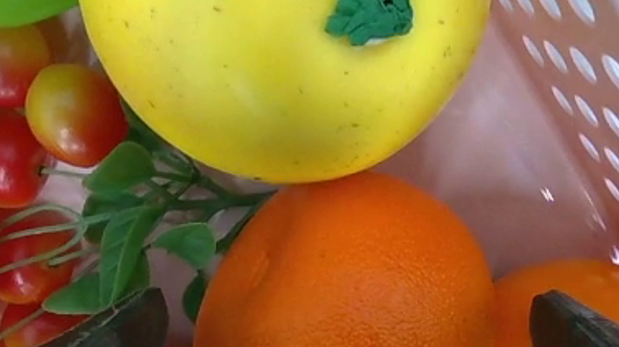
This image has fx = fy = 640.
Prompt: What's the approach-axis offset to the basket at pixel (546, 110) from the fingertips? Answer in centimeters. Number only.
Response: 5.7

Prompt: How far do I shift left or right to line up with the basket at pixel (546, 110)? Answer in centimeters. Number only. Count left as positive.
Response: -5.4

